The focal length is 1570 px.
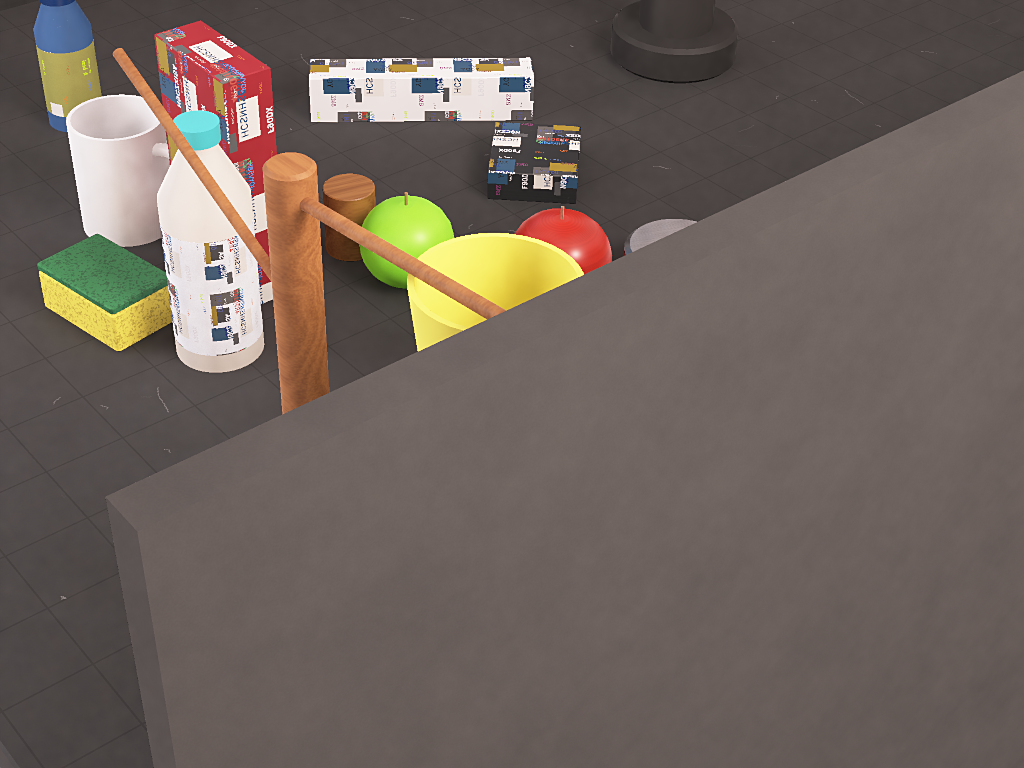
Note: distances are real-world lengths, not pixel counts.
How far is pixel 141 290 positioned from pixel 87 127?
0.19 m

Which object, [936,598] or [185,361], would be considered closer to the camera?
[936,598]

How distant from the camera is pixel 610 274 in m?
0.59

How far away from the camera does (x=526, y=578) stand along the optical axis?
0.64 metres

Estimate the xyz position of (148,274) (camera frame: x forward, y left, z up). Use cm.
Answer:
(113.9, 26.3, 7.9)

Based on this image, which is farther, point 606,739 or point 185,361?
point 185,361

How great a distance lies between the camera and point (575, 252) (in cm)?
113.9

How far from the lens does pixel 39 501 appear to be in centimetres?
100.6

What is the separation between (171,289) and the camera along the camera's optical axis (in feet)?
3.57

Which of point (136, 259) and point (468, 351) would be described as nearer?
point (468, 351)

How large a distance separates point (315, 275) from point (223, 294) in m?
0.32

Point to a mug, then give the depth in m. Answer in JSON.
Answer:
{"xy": [118, 167], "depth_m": 1.194}

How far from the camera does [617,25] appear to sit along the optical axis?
4.907 feet

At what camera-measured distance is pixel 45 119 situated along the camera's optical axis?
139.3cm

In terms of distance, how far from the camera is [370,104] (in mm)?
1394

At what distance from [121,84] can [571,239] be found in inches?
21.07

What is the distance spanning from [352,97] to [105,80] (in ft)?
0.81

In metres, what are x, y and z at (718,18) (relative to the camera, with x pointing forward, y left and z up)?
(1.513, -0.199, 0.352)
